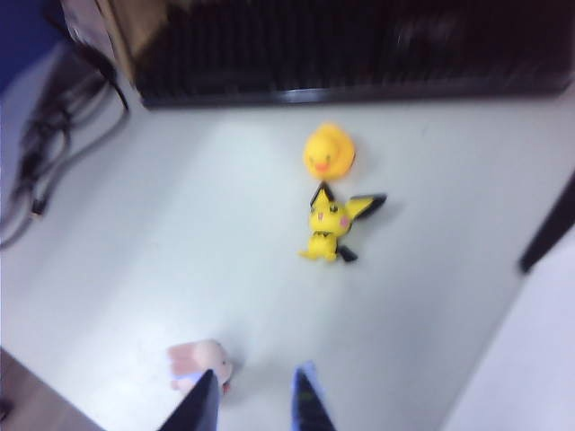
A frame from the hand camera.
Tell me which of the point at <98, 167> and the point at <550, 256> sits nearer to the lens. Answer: point at <550, 256>
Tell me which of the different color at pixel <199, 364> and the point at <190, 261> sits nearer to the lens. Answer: different color at pixel <199, 364>
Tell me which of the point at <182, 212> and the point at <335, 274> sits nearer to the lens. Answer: point at <335, 274>
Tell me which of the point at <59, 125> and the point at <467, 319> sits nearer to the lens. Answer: point at <467, 319>
